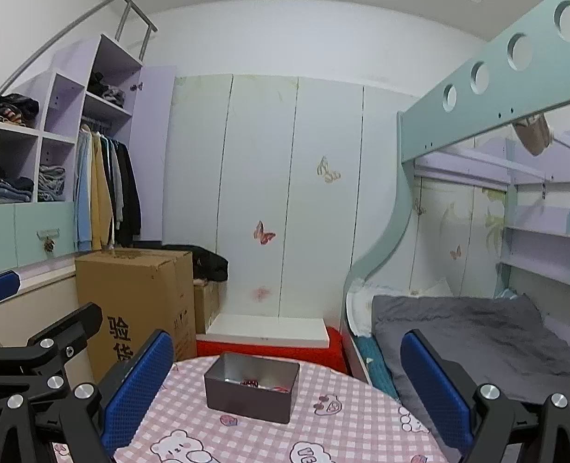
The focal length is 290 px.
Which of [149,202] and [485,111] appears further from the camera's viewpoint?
[149,202]

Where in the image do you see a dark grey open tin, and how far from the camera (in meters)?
[250, 387], 0.382 meters

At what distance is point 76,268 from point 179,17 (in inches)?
71.45

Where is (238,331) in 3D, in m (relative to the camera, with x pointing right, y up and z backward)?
(-0.243, -0.515, -1.413)

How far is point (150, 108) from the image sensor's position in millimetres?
1499

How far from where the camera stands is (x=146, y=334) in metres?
0.948

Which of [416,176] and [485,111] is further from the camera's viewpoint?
[416,176]

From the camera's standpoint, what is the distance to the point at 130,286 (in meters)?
0.926

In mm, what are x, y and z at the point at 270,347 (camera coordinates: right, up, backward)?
(-72, -568, -1321)

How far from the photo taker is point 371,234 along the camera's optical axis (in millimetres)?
1606

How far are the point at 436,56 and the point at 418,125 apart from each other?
853 millimetres

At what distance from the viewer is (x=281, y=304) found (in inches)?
65.07

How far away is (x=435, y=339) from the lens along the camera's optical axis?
1045 mm

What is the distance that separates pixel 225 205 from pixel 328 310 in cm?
85.9

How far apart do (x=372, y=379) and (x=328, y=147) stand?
3.989 feet

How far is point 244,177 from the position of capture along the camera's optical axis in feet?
5.258

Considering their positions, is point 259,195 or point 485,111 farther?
point 259,195

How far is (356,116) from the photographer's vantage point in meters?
1.560
